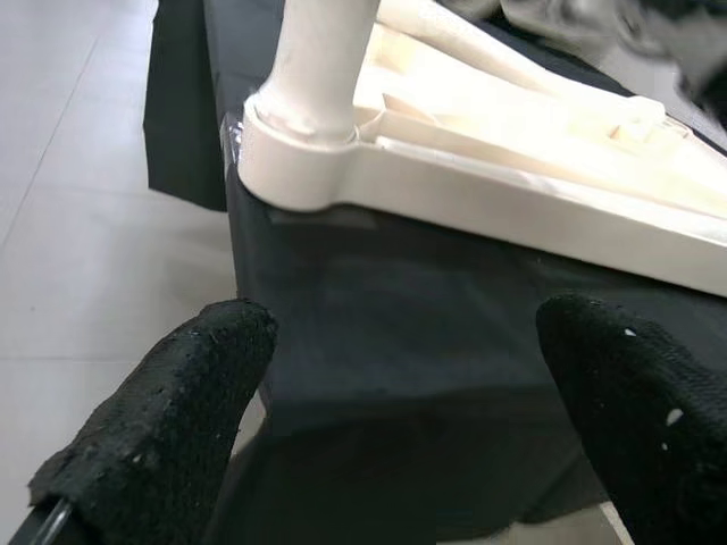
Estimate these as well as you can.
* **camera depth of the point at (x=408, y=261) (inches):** 10
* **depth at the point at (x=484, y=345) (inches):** 9
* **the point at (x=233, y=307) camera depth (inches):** 4
